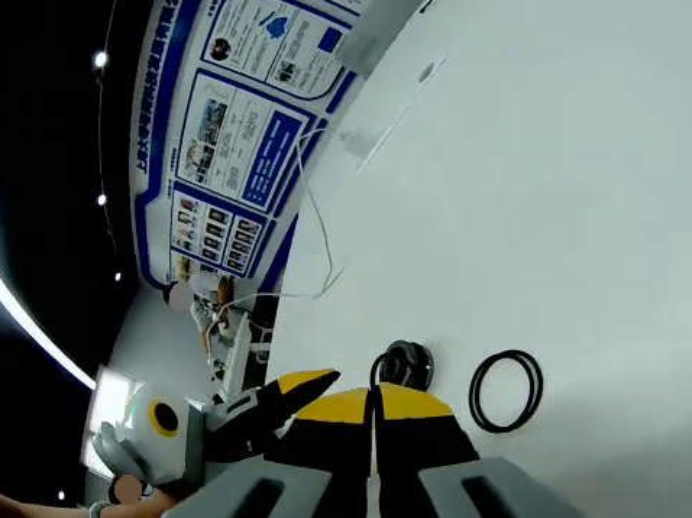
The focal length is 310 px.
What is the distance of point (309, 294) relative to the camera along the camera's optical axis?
0.582m

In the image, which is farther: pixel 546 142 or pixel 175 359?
pixel 175 359

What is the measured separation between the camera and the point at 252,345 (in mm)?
2168

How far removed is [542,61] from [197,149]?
9.489 feet

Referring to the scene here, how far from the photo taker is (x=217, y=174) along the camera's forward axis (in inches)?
105.22

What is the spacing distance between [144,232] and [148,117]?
1738 mm

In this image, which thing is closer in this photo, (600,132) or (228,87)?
(600,132)

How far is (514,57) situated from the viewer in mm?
210

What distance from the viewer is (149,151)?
8.195 feet

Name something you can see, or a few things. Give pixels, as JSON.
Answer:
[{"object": "ring", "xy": [477, 391]}]

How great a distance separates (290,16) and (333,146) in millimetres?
1435

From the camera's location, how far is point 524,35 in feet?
0.657

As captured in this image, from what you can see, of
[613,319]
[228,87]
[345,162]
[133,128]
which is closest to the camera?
[613,319]

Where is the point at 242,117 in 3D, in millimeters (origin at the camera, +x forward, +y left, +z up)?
(2213, 868, 1132)

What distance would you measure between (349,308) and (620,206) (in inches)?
12.35

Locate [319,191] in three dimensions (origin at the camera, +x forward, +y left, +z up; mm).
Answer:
(900, 82, 200)

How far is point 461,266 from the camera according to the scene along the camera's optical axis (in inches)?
8.17

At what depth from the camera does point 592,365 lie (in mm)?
95
